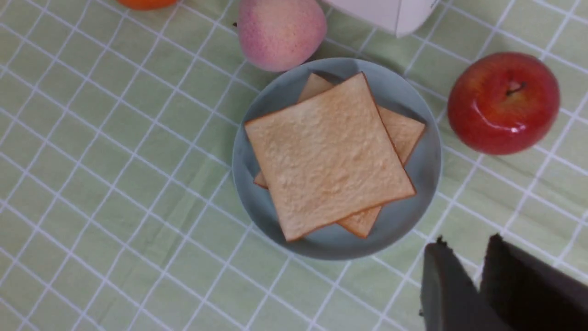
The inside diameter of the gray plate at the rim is 177 millimeters.
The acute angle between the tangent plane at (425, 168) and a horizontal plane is 36°.
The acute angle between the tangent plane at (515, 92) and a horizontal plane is 12°.
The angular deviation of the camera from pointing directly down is 15°.
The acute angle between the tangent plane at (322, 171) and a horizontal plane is 1°.
